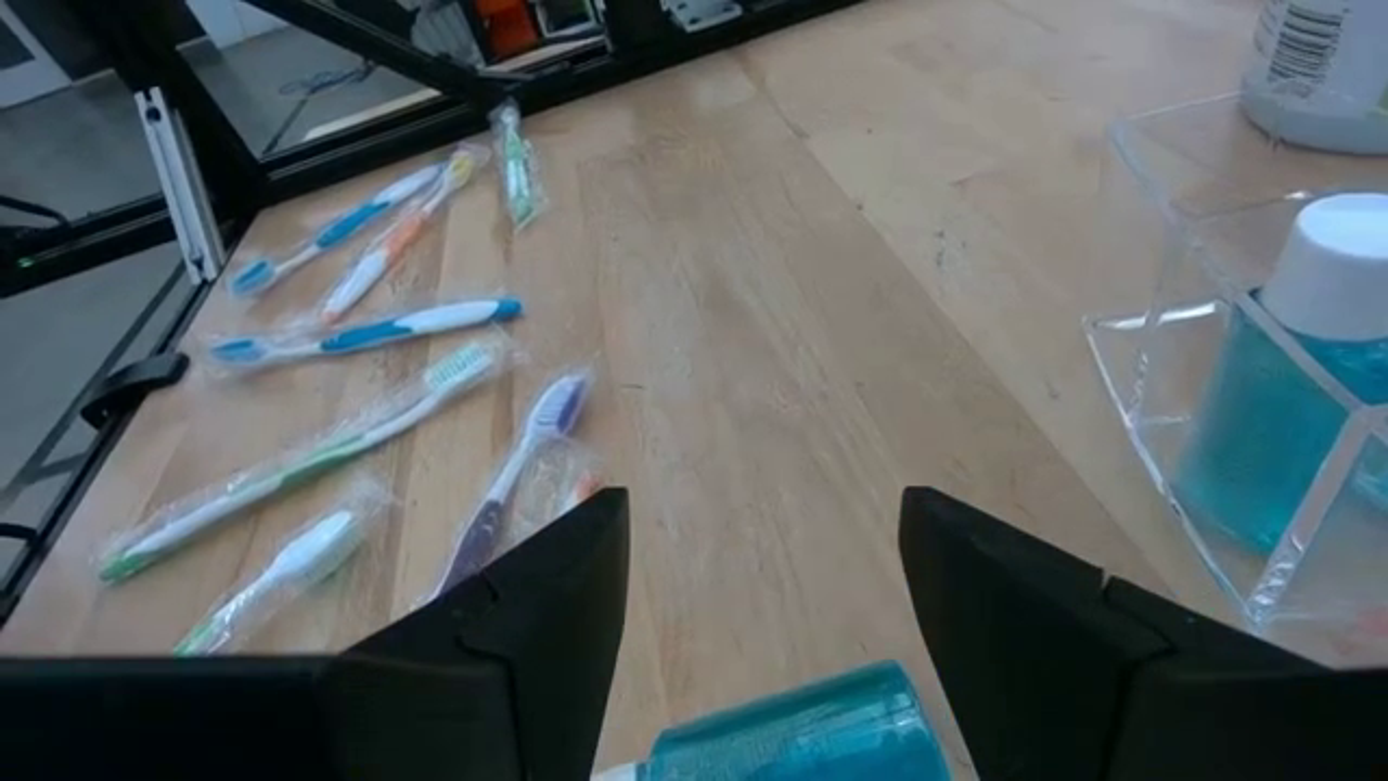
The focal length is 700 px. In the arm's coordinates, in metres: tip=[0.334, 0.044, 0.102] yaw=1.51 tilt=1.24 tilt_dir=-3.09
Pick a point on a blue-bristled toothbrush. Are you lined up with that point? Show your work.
Blue-bristled toothbrush: at (248, 350)
Spot straight below the gripper: (850, 744)
Offset right in the picture ≈ -0.299 m
Offset up in the picture ≈ 0.242 m
Picture right, in the arm's axes = (cos(yaw), sin(yaw)) = (cos(1.51), sin(1.51)) = (0.061, 0.998)
Picture up, in the arm's axes = (-sin(yaw), cos(yaw)) = (-0.998, 0.061)
Move = offset right × picture right + offset up × picture up = -0.299 × (0.061, 0.998) + 0.242 × (-0.998, 0.061) = (-0.260, -0.284) m
Target = tip + move = (0.334, 0.044) + (-0.260, -0.284) = (0.074, -0.240) m
Distance to move = √((-0.260)² + (-0.284)²) = 0.385 m
Lined up (within 0.02 m)? 0.385 ≥ 0.02, so no
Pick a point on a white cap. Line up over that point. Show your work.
White cap: at (1324, 296)
Spot straight below the gripper: (850, 744)
Offset right in the picture ≈ 0.110 m
Offset up in the picture ≈ 0.046 m
Picture right, in the arm's axes = (cos(yaw), sin(yaw)) = (cos(1.51), sin(1.51)) = (0.061, 0.998)
Picture up, in the arm's axes = (-sin(yaw), cos(yaw)) = (-0.998, 0.061)
Move = offset right × picture right + offset up × picture up = 0.110 × (0.061, 0.998) + 0.046 × (-0.998, 0.061) = (-0.039, 0.113) m
Target = tip + move = (0.334, 0.044) + (-0.039, 0.113) = (0.295, 0.157) m
Distance to move = √((-0.039)² + 0.113²) = 0.120 m
Already lined up (within 0.02 m)? 0.120 ≥ 0.02, so no
